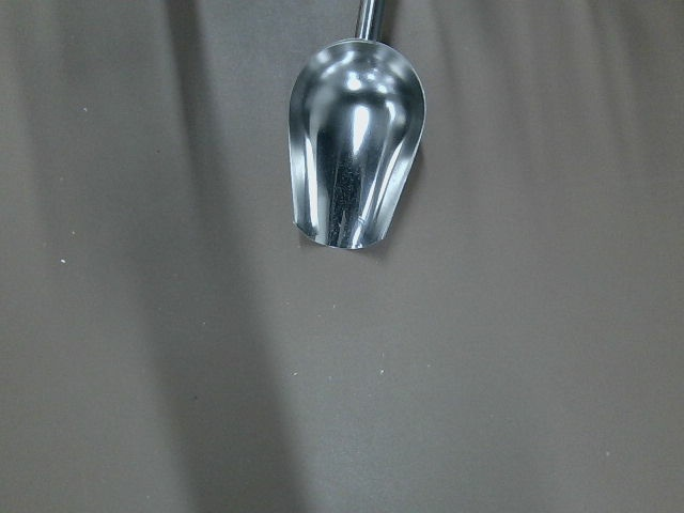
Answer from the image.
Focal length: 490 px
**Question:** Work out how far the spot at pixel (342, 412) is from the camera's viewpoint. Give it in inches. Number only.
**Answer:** 15.1

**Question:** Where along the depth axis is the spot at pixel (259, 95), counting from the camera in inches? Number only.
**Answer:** 15.0

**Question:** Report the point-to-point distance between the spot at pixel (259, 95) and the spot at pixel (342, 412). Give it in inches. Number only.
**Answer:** 10.0

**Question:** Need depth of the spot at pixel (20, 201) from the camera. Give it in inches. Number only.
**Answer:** 14.9

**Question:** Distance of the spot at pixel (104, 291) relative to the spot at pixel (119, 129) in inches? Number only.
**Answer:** 4.9

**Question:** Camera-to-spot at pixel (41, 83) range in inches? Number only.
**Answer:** 14.9

